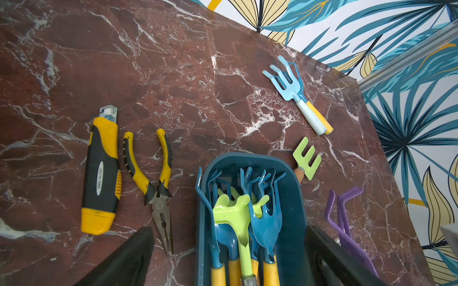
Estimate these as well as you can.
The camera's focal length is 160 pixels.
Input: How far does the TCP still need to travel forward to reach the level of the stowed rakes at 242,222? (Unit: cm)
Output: Around 7.9 centimeters to go.
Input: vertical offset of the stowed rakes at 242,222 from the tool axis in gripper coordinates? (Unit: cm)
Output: It's 9.3 centimeters down in the gripper's frame.
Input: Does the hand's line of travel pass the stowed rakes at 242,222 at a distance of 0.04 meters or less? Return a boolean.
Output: false
